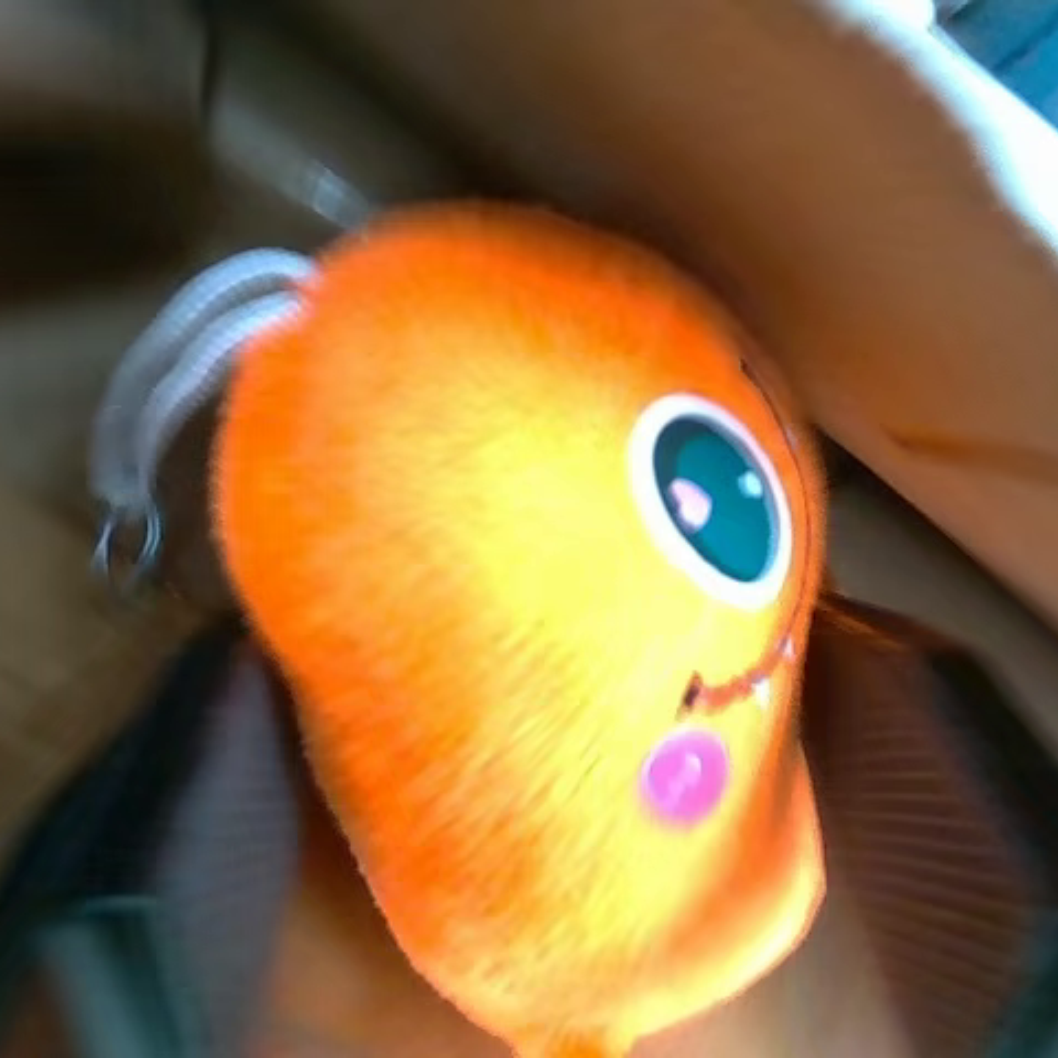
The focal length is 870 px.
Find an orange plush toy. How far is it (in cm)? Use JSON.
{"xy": [532, 640], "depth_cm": 7.3}
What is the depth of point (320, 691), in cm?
7.6
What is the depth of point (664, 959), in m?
0.083
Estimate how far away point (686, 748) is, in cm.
8.1
